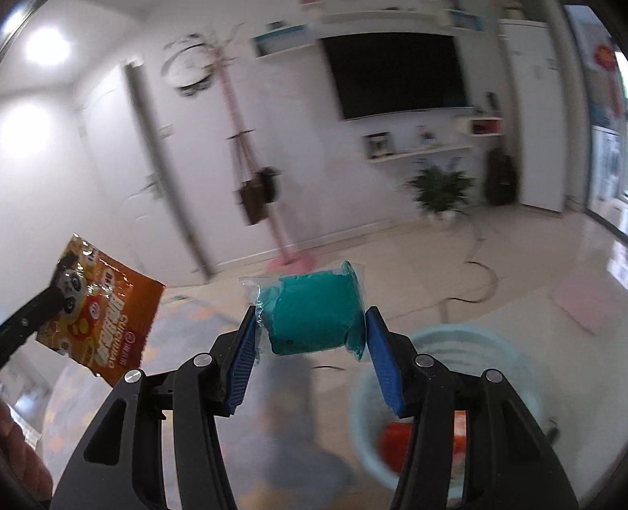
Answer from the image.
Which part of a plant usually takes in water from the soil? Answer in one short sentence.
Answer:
The roots usually take in water from the soil.
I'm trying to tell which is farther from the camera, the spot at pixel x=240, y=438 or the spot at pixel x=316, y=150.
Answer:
The spot at pixel x=316, y=150.
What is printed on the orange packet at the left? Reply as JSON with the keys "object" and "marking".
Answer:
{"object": "orange packet", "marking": "cartoon characters and lettering"}
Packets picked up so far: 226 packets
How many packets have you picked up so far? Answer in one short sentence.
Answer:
I have picked up 226 packets so far.
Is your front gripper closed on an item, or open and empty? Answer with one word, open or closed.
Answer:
Closed
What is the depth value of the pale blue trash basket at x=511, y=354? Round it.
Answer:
24 centimeters.
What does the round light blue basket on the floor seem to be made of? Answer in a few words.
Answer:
Light blue plastic
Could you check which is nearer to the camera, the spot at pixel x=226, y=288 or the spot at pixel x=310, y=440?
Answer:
The spot at pixel x=310, y=440.
